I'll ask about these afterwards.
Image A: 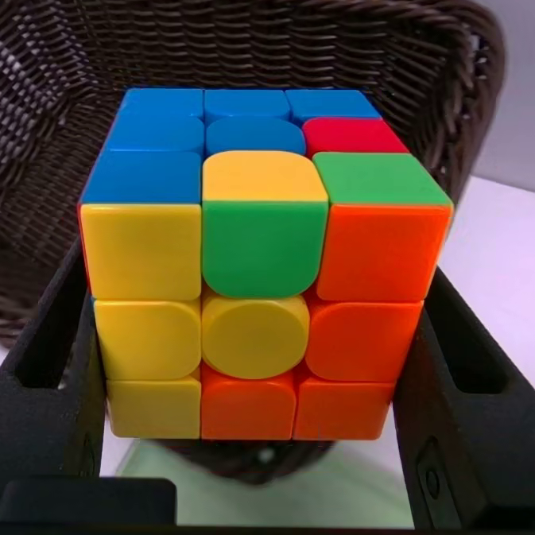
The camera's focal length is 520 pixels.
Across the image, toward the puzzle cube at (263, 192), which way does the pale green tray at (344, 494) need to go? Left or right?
Left.
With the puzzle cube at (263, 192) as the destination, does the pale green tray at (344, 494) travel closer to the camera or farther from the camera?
Closer.
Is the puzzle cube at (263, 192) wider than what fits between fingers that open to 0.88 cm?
Yep.
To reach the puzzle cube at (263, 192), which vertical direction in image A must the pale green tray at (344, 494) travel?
Up.
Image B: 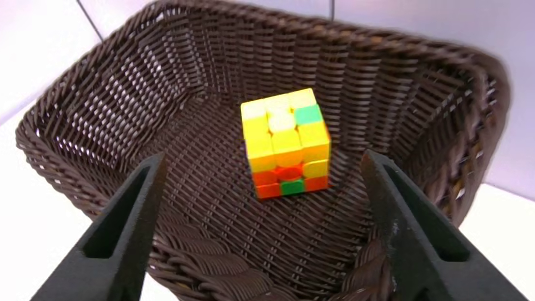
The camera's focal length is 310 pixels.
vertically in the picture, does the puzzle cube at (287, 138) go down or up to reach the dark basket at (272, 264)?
Down.
